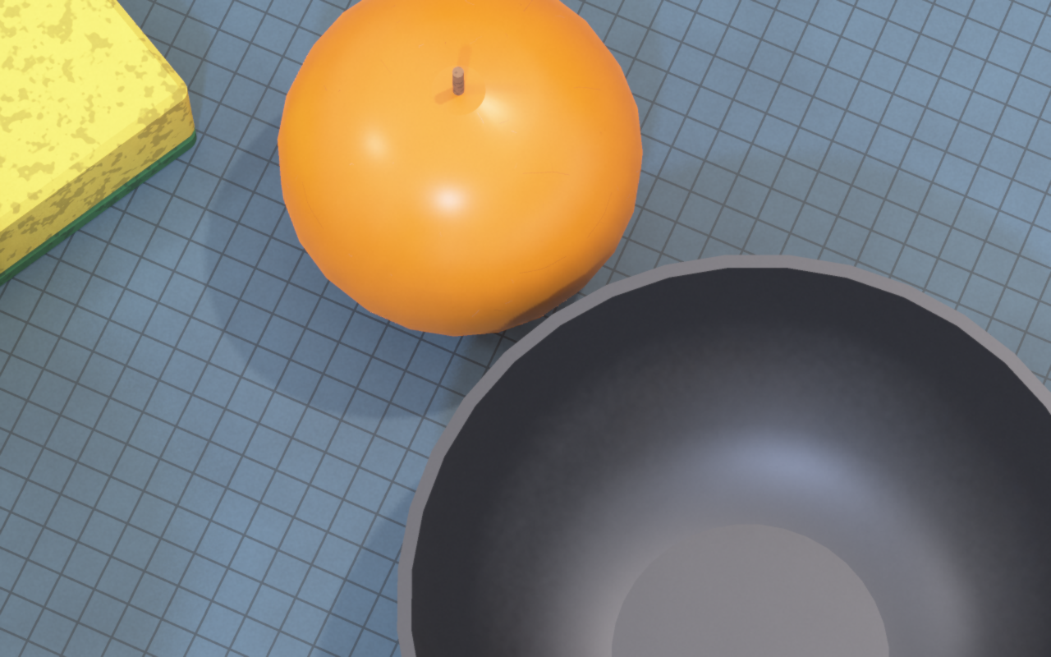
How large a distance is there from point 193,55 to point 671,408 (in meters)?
0.15

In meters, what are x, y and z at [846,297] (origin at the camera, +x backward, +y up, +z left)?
(-0.863, 0.007, -0.070)

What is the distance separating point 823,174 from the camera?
0.92m

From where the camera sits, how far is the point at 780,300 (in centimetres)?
86.8

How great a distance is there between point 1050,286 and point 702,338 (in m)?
0.09

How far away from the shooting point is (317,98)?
0.86 metres

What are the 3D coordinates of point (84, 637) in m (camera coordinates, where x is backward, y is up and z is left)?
(-0.885, -0.070, 0.099)

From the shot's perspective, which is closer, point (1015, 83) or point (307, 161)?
point (307, 161)

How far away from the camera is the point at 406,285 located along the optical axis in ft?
2.81

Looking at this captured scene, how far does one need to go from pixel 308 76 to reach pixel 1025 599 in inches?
7.69

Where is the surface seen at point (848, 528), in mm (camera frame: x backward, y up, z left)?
(-889, -45, -73)

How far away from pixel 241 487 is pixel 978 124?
0.634 ft

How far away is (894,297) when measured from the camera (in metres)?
0.86

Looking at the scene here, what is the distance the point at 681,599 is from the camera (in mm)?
885

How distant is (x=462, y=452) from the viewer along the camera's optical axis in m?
0.85

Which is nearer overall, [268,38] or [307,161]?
[307,161]

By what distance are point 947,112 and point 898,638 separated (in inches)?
5.11

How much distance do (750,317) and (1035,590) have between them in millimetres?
87

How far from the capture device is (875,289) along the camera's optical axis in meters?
0.86

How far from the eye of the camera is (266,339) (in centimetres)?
90.8
